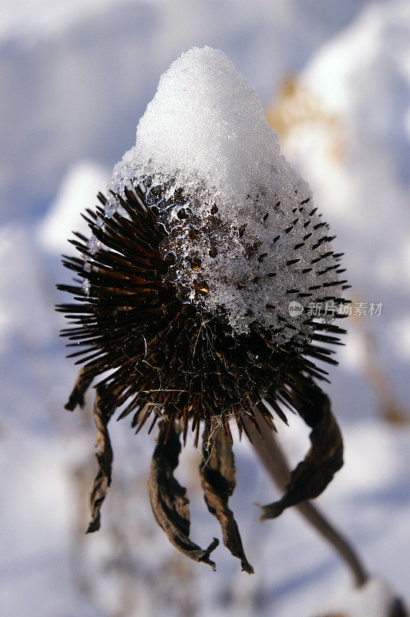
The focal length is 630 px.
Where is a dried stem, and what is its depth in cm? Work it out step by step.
Pixel: (304, 508)
Edge pixels: (244, 416), (364, 582)
Size in the image = √((364 − 244)² + (582 − 416)²) = 205 px
Physical size ≈ 2.8 cm
Distance = focal length × physical size ÷ size in the image = 630 × 2.8 ÷ 205 = 8.6 cm
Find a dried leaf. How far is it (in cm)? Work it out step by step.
Pixel: (222, 490)
Edge pixels: (206, 426), (248, 573)
Size in the image = √((248 − 206)² + (573 − 426)²) = 153 px
Physical size ≈ 1.9 cm
Distance = focal length × physical size ÷ size in the image = 630 × 1.9 ÷ 153 = 7.8 cm
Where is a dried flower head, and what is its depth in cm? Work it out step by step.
Pixel: (204, 295)
Edge pixels: (200, 52), (212, 564)
Size in the image = √((212 − 200)² + (564 − 52)²) = 512 px
Physical size ≈ 5.8 cm
Distance = focal length × physical size ÷ size in the image = 630 × 5.8 ÷ 512 = 7.1 cm
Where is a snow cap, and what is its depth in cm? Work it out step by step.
Pixel: (226, 197)
Edge pixels: (173, 63), (286, 338)
Size in the image = √((286 − 173)² + (338 − 63)²) = 297 px
Physical size ≈ 3.3 cm
Distance = focal length × physical size ÷ size in the image = 630 × 3.3 ÷ 297 = 7.0 cm
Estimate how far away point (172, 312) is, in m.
0.07
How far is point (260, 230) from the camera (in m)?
0.07
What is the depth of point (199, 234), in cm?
6.8
